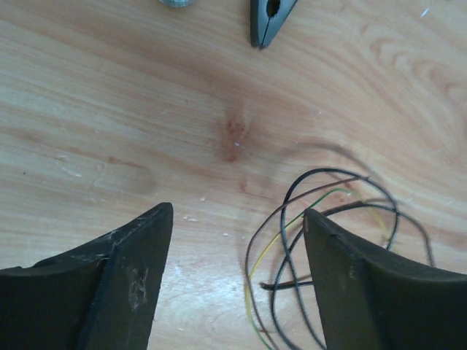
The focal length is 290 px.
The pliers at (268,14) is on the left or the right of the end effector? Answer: Right.
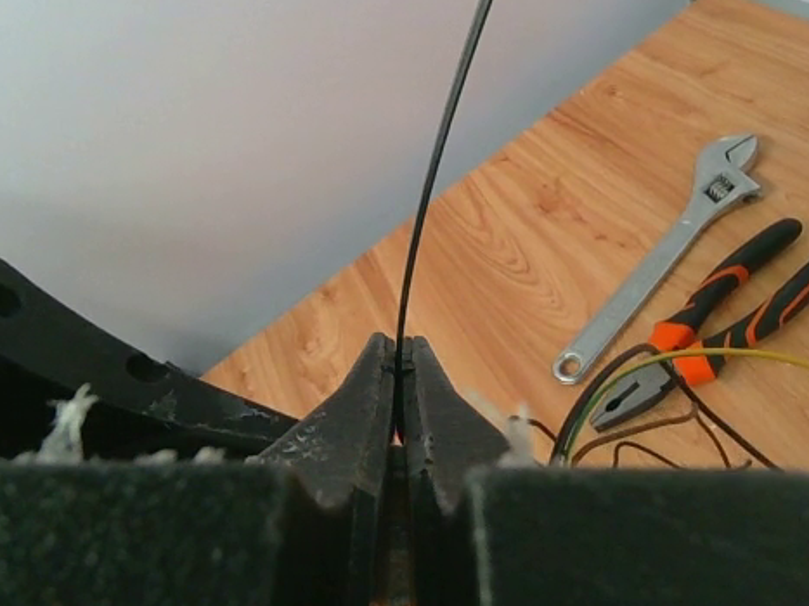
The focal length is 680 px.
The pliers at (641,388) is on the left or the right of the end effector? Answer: Right.
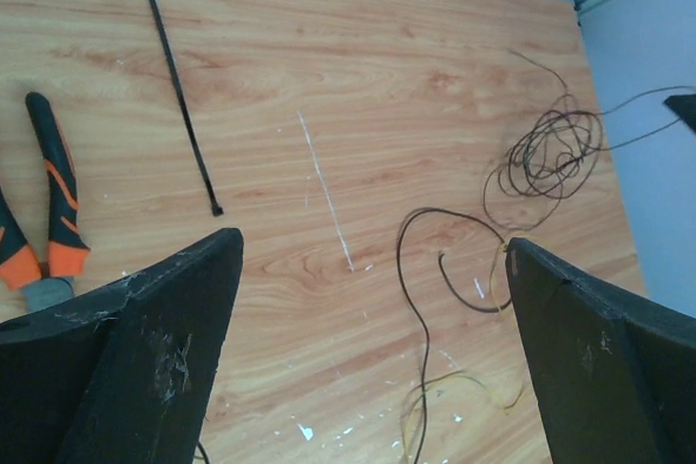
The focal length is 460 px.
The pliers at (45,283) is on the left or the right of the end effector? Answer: Left.
